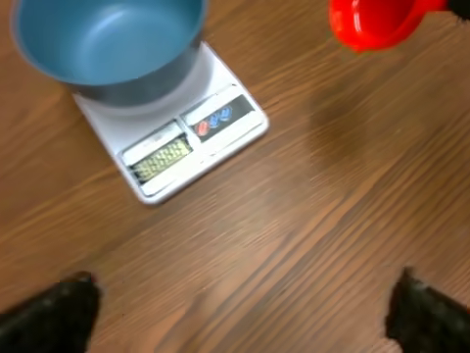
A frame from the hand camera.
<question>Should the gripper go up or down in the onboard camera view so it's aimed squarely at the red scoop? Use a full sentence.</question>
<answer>To point right at the red scoop, the image-frame shift for the gripper is up.</answer>
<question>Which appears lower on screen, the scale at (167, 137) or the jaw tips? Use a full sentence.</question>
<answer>In the picture, the jaw tips appear lower than the scale at (167, 137).</answer>
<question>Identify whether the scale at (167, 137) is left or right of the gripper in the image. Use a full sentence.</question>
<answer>Relative to the gripper, the scale is on the left.</answer>
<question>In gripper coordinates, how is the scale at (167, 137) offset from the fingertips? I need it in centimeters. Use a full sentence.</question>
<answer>The hand-frame displacement from the fingertips to the scale at (167, 137) is 8.2 centimetres to the left, 3.3 centimetres down and 23.5 centimetres forward.</answer>
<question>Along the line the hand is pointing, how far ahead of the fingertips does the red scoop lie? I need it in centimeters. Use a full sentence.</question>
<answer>Measured along the approach axis, the fingertips are short of the red scoop by 17.6 centimetres.</answer>
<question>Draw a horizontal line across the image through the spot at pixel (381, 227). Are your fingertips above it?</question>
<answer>No.</answer>
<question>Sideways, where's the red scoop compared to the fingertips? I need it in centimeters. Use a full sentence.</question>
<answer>Measured left/right from the fingertips, the red scoop sits 8.7 centimetres to the right.</answer>
